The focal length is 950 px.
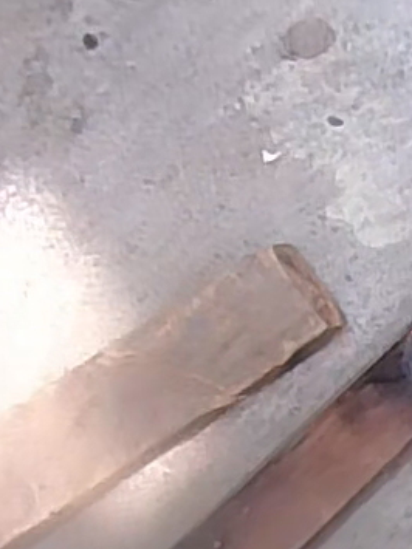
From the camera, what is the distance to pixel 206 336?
0.572m

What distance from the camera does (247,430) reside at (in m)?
0.594

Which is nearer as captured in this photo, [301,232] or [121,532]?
[121,532]

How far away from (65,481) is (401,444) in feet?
0.635

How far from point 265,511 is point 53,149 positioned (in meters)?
0.301

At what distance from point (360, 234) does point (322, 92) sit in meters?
0.113

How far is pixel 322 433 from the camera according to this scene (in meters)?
0.541

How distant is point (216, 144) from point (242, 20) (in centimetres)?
10.4

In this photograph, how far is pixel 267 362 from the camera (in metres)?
0.568

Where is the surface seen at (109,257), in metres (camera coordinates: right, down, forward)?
(-0.064, -0.011, 0.644)

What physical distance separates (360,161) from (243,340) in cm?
16.7

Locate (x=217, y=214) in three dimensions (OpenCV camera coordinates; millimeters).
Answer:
(9, -41, 649)

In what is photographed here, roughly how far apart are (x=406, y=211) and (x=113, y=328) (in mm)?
211

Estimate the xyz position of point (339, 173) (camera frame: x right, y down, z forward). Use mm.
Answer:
(93, -69, 653)

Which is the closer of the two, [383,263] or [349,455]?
[349,455]

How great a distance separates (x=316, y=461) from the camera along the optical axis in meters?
0.530

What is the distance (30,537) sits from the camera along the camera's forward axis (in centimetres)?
54.3

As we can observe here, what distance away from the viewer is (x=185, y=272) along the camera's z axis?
0.637 m

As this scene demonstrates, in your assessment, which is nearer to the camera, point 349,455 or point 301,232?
point 349,455

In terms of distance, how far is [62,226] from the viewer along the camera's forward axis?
0.656 meters

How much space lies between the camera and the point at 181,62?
0.698 m
